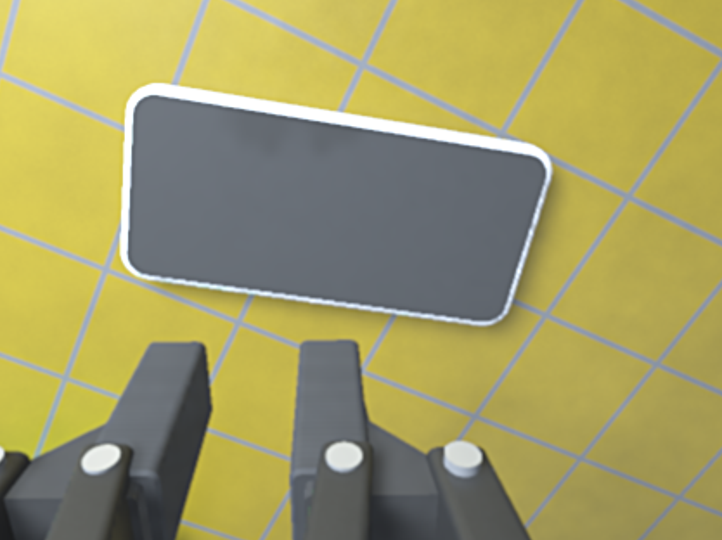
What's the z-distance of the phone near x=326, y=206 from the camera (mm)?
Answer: Approx. 197 mm
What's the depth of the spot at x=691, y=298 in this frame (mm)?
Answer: Approx. 234 mm
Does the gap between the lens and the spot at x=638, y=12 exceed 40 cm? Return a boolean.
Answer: False
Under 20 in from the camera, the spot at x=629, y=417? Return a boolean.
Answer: True
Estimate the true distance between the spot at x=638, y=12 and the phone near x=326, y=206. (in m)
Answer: Approx. 0.121 m
